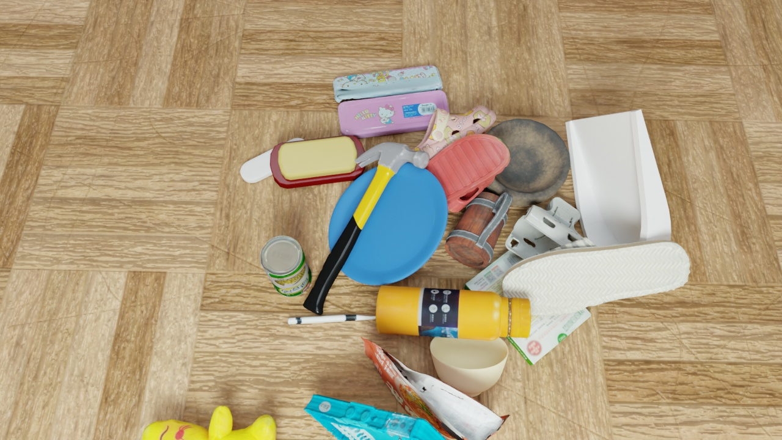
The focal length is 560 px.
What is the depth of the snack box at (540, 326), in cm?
93.7
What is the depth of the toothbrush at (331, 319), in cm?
93.1
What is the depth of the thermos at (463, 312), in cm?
87.9
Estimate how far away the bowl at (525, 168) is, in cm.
101.1
